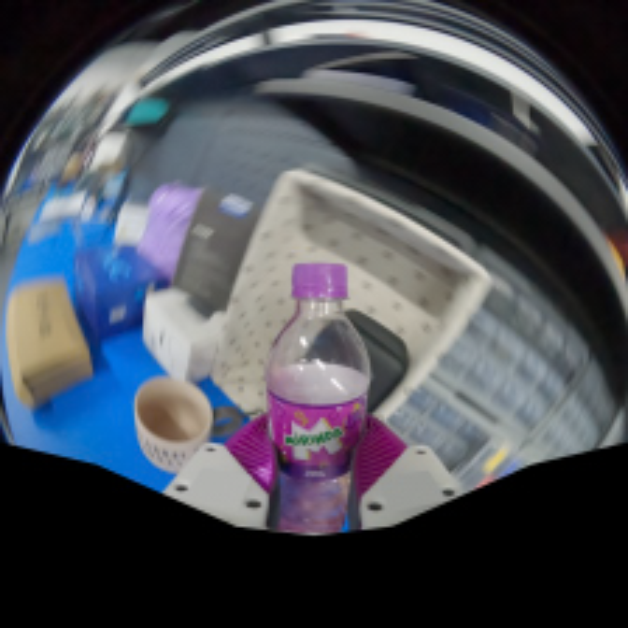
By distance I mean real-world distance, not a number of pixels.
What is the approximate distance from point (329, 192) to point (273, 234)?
0.090 meters

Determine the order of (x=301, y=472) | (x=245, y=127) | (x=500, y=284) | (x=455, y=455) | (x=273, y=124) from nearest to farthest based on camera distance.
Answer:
(x=301, y=472), (x=500, y=284), (x=455, y=455), (x=273, y=124), (x=245, y=127)

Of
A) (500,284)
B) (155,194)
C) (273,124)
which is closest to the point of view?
(500,284)

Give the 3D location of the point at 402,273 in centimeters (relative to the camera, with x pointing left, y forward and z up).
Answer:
(-10.8, 28.7, 4.9)

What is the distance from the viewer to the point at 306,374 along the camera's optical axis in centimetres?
9.7

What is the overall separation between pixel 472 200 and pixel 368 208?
20.6cm

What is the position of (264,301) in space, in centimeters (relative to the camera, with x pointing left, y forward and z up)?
(7.7, 37.3, 1.8)

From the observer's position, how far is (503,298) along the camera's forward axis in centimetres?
24.2

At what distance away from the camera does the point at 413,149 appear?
0.238 metres

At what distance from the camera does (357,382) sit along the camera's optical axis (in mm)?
101

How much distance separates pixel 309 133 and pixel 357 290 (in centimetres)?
45.4

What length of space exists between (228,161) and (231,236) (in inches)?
17.87

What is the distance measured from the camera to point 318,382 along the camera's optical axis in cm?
9.6

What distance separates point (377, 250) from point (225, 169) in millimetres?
605

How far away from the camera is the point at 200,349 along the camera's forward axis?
323 mm

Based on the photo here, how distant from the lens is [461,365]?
0.285 metres

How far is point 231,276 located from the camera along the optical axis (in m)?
0.382

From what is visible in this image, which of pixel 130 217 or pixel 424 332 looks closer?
pixel 424 332

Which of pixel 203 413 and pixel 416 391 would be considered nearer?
pixel 203 413

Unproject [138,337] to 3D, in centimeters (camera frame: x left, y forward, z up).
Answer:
(32.8, 36.8, -4.6)

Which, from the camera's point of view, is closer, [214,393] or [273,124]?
[214,393]

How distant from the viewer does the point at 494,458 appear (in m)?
0.235
